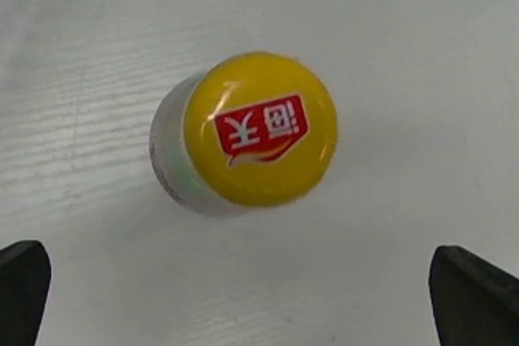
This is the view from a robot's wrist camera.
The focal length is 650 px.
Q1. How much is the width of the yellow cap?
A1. roughly 1.2 in

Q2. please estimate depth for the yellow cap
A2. roughly 5.2 in

